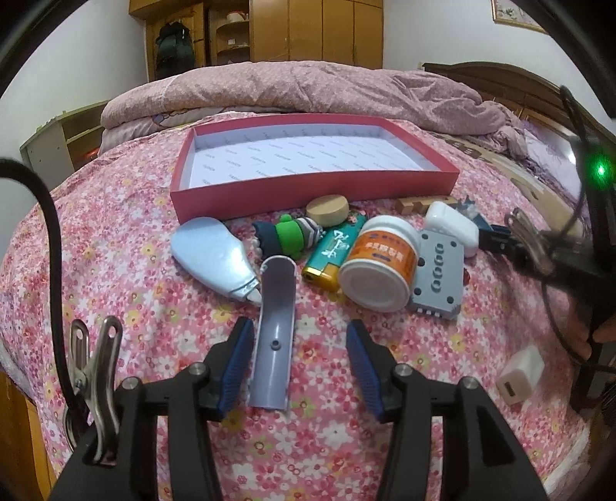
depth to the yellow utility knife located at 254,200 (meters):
yellow utility knife not visible
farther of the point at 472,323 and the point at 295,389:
point at 472,323
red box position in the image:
308,189
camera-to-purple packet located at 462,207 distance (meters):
not visible
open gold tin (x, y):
not in this picture
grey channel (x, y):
275,327
